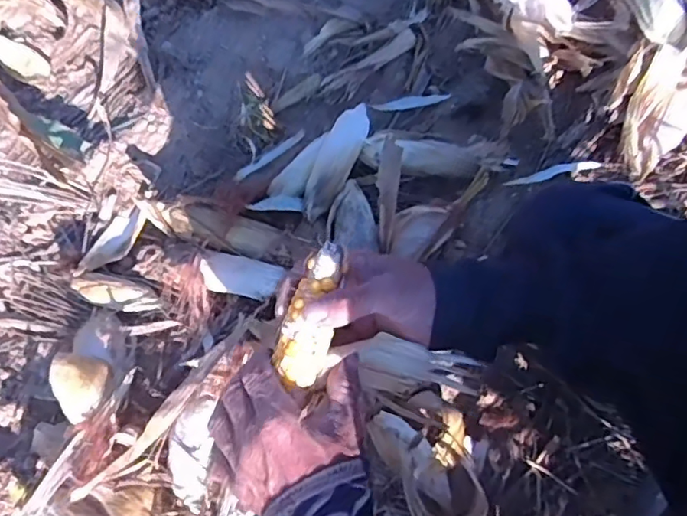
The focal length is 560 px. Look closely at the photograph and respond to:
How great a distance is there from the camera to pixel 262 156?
101.7 centimetres

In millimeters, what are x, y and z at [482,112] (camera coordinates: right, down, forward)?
(244, -256, 987)

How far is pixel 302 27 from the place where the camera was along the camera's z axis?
113.0 cm

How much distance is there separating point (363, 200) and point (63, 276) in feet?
1.63

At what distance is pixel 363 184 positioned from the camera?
91.7cm

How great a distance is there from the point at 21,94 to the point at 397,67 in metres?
0.76

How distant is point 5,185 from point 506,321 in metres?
0.85

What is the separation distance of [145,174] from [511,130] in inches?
25.78

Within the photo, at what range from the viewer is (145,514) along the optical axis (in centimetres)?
73.0

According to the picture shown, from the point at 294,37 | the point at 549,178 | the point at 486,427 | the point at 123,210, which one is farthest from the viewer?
the point at 294,37

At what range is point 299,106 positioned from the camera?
3.542ft

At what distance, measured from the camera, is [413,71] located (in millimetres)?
1054

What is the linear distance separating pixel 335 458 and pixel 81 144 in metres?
0.87

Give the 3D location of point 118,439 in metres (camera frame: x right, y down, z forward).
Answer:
(-0.287, 0.232, 0.718)

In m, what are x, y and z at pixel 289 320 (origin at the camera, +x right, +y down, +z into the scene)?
(-0.039, 0.045, 0.407)

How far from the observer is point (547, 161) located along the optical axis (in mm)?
941

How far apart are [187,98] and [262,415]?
2.764 feet

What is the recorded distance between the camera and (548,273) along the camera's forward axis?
427mm

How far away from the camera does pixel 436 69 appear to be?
3.453 feet

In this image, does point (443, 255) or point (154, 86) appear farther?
point (154, 86)

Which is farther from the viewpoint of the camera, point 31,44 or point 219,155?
point 31,44

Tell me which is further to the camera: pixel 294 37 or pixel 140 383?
pixel 294 37

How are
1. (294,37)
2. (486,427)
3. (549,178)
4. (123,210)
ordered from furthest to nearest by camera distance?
(294,37) > (123,210) > (549,178) > (486,427)
